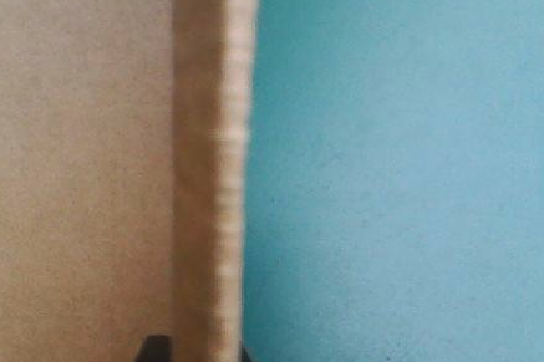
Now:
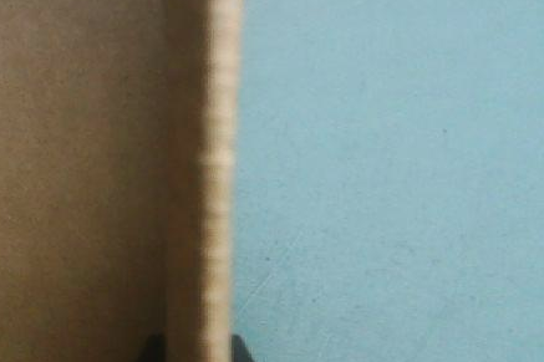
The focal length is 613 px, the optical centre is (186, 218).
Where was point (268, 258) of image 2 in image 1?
[388, 357]
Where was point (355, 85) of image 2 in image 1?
[492, 207]
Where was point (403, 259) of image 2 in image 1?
out of view
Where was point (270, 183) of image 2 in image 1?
[398, 287]
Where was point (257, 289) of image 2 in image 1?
out of view
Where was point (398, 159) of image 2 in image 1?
[532, 282]
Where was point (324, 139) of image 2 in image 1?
[456, 254]
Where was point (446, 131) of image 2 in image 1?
out of view
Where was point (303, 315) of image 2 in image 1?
out of view
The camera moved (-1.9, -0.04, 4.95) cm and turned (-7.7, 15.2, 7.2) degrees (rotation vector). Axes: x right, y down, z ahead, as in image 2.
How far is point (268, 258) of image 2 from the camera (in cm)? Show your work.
Match in image 1: (388, 357)
Lens distortion: small
Corrected for the turn = (388, 357) rotated by (7.7, -15.2, -7.2) degrees = (226, 253)
Disparity in x = 226 - 268 = -42 px
Pixels from centre = 226 - 186 = 40 px
Depth = (focal length * move right - pixels from centre * move ahead) / disparity = (613 * (-1.9) - 40 * 4.95) / (-42) = (-1164.7 - 198) / (-42) = -1362.7 / (-42) = 32.4 cm
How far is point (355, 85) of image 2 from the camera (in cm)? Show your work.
Match in image 1: (492, 207)
Lens distortion: small
Corrected for the turn = (492, 207) rotated by (7.7, -15.2, -7.2) degrees = (303, 102)
Disparity in x = 303 - 355 = -52 px
Pixels from centre = 303 - 186 = 117 px
Depth = (focal length * move right - pixels from centre * move ahead) / disparity = (613 * (-1.9) - 117 * 4.95) / (-52) = (-1164.7 - 579.15) / (-52) = -1743.85 / (-52) = 33.5 cm
